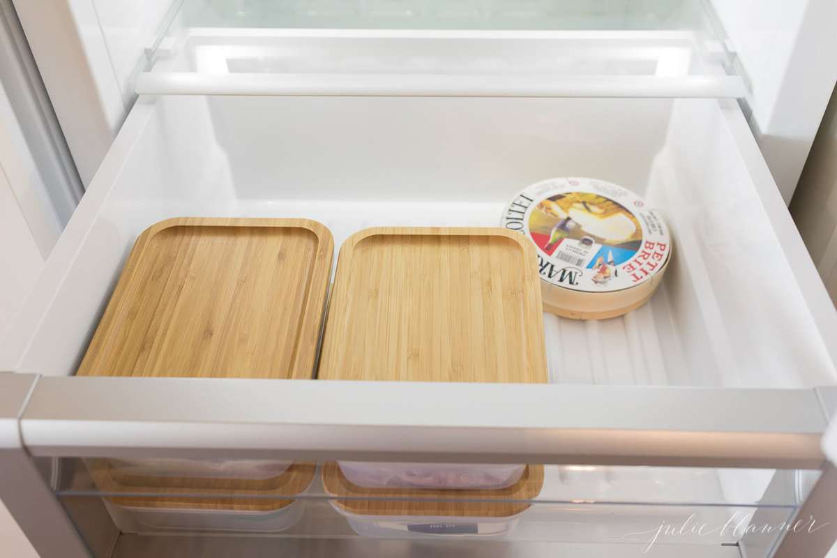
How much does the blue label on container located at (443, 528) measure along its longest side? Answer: About 1.8 inches
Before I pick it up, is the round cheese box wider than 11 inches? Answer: Nope
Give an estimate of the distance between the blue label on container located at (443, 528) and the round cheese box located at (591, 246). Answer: About 11.0 inches
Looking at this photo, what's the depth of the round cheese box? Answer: About 36.8 inches
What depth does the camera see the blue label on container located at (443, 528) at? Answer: About 30.3 inches
